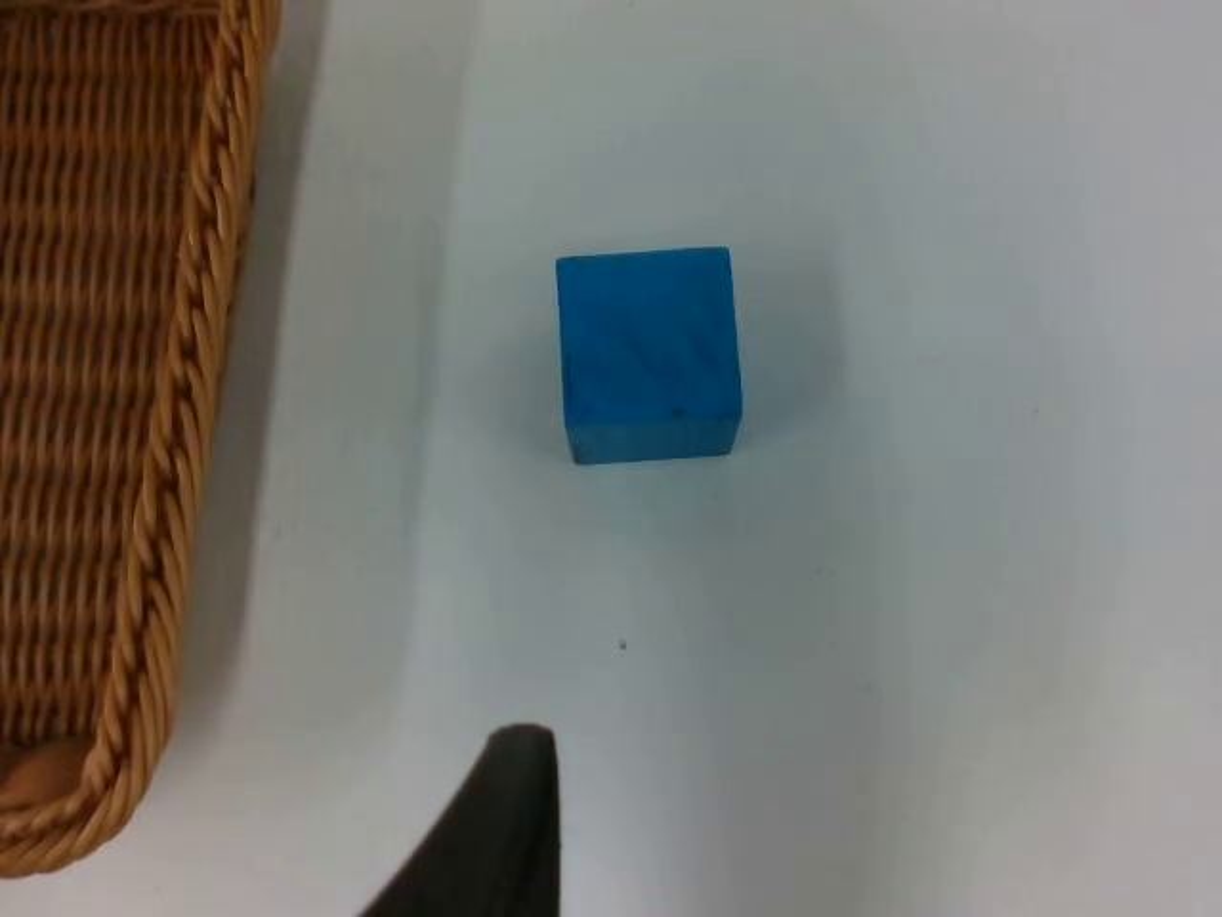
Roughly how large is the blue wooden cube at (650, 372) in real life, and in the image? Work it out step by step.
Actual size: about 6.3 cm
Edges: (643, 253), (656, 459)
Size in the image = sqrt((656 - 643)^2 + (459 - 253)^2) = 206 px
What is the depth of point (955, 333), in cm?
37.3
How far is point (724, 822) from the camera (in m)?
0.341
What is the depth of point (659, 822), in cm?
34.1
